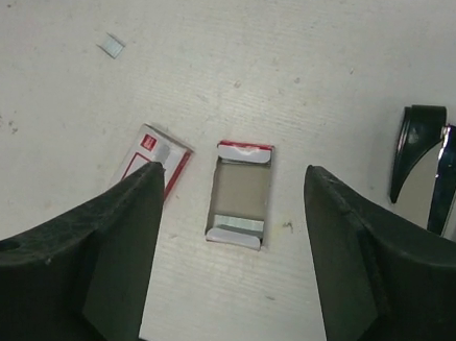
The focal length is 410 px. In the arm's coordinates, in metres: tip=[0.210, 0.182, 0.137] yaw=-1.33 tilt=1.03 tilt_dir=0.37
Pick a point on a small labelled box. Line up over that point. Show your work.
Small labelled box: pixel (241, 179)
Where the gripper would land: (276, 176)
Error right in the picture ~ -0.024 m
Error up in the picture ~ -0.002 m
Picture right, in the arm's axes = (cos(yaw), sin(yaw)) = (cos(-1.33), sin(-1.33)) = (0.238, -0.971)
Picture up, in the arm's axes = (-sin(yaw), cos(yaw)) = (0.971, 0.238)
Move = error right * picture right + error up * picture up = -0.024 * (0.238, -0.971) + (-0.002) * (0.971, 0.238) = (-0.008, 0.023) m
Target = tip + move = (0.210, 0.182) + (-0.008, 0.023) = (0.202, 0.205) m
Length of the move = sqrt((-0.008)**2 + 0.023**2) = 0.024 m
Lined up before the move (within 0.02 m)? 0.024 >= 0.02, so no
